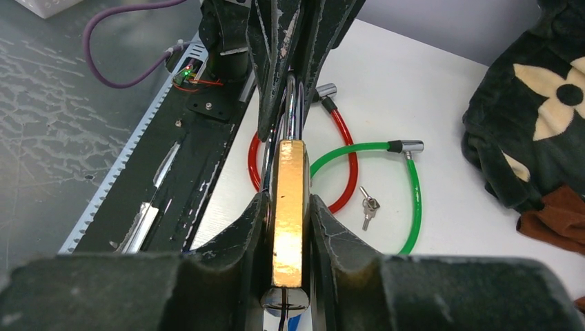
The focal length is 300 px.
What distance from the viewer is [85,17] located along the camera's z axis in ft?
1.627

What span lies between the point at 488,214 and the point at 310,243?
0.512 m

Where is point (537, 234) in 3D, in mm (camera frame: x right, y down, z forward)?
(396, 109, 474)

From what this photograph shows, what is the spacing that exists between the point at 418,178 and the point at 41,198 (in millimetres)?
510

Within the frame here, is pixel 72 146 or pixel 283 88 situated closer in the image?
pixel 283 88

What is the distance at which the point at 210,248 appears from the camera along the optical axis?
3.25 inches

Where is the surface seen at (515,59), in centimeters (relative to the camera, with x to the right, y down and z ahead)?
(37.3, -17.7, 49.0)

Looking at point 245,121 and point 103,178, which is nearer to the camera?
point 103,178

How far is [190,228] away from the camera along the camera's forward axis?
0.374 meters

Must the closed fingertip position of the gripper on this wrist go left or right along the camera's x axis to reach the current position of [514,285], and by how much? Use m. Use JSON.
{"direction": "right", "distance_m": 0.026}

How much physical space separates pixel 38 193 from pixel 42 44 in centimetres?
25.3

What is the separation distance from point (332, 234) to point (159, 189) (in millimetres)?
347

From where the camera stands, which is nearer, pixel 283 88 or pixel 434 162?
pixel 283 88

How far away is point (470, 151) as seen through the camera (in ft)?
1.706

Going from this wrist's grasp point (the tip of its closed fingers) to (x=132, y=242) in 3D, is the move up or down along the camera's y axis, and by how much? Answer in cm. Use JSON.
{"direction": "down", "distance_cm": 7.3}

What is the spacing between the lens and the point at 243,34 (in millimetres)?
390

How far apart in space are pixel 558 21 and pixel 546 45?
0.035 metres

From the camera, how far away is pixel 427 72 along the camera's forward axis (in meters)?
0.623

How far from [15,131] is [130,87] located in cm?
15.1

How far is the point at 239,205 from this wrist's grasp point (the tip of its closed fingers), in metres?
0.265

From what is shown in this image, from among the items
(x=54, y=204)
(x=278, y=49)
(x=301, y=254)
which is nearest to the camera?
(x=301, y=254)

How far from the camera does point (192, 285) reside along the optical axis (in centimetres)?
3.5

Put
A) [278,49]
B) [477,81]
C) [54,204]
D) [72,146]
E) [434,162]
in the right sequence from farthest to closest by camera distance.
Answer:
[477,81]
[434,162]
[72,146]
[54,204]
[278,49]

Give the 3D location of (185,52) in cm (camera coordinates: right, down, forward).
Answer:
(-17.9, -19.5, 50.7)

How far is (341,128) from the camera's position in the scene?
49.2cm

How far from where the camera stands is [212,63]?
449 millimetres

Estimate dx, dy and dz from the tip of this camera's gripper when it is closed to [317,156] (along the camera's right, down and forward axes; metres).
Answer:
(0.043, -0.033, 0.317)
